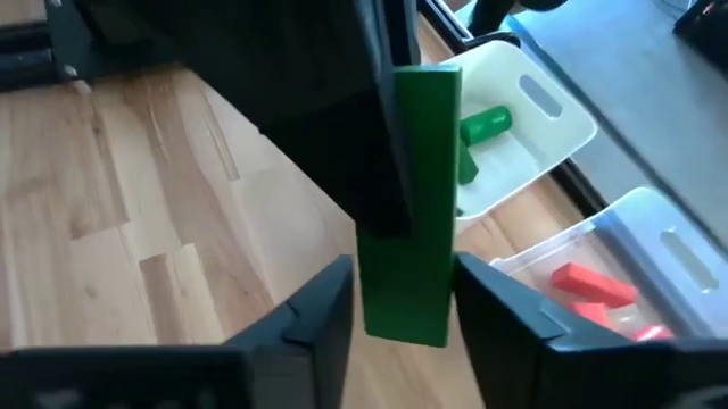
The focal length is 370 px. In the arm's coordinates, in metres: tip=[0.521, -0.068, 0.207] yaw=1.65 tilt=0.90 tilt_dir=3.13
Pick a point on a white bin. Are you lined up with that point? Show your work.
White bin: pixel (512, 136)
Where the gripper would land if it went straight down: (405, 268)
Gap right in the image: about 0.177 m
Gap up in the image: about 0.248 m
Image right, in the arm's axes = (cos(yaw), sin(yaw)) = (cos(1.65), sin(1.65)) = (-0.079, 0.997)
Image up, in the arm's axes = (-sin(yaw), cos(yaw)) = (-0.997, -0.079)
Move = gap right * image right + gap up * image up = 0.177 * (-0.079, 0.997) + 0.248 * (-0.997, -0.079) = (-0.261, 0.157) m
New position = tip + move = (0.521, -0.068) + (-0.261, 0.157) = (0.260, 0.089) m
Distance to move = sqrt((-0.261)^2 + 0.157^2) = 0.305 m
Lined up (within 0.02 m)? 0.305 >= 0.02, so no
